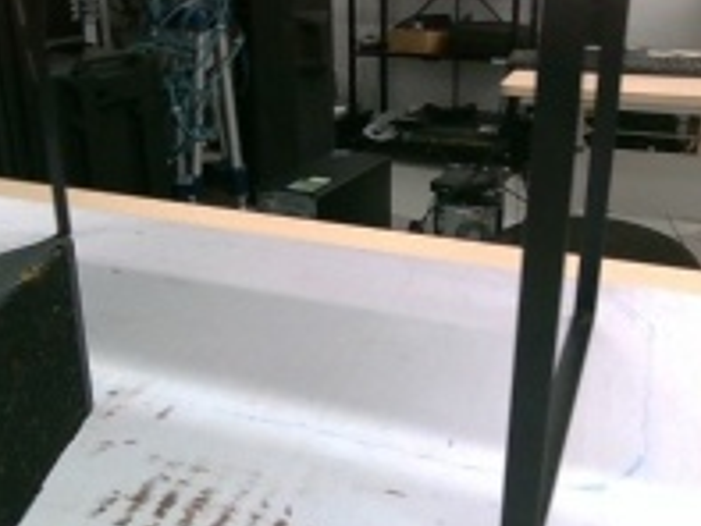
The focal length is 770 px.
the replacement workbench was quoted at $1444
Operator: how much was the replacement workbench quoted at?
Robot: $1444
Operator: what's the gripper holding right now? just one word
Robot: nothing
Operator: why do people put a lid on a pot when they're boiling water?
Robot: a lid keeps the heat in so the water boils faster.
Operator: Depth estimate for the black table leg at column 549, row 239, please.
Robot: The black table leg at column 549, row 239 sits about 20.7 cm away.
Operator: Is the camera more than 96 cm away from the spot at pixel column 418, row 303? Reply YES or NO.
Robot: NO
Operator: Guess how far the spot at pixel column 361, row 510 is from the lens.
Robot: Depth: 28.6 cm.
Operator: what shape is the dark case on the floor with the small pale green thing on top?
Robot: it's a rectangular box shape.
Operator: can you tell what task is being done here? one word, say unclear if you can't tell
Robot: unclear
